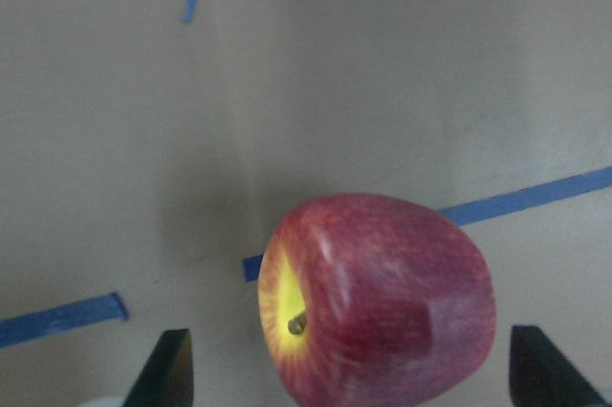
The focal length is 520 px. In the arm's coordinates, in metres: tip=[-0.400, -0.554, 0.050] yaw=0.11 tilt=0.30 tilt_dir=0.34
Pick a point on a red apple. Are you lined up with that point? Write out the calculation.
Red apple: pixel (377, 308)
Going straight down, the gripper lands at: (347, 339)
Gap right in the image ≈ 0.006 m
Gap up in the image ≈ 0.011 m
Image right, in the arm's axes = (cos(yaw), sin(yaw)) = (cos(0.11), sin(0.11)) = (0.994, 0.110)
Image up, in the arm's axes = (-sin(yaw), cos(yaw)) = (-0.110, 0.994)
Move = gap right × image right + gap up × image up = 0.006 × (0.994, 0.110) + 0.011 × (-0.110, 0.994) = (0.005, 0.012) m
New position = tip + move = (-0.400, -0.554) + (0.005, 0.012) = (-0.395, -0.542) m
Distance to move = √(0.005² + 0.012²) = 0.013 m
Lined up (within 0.02 m)? 0.013 < 0.02, so yes
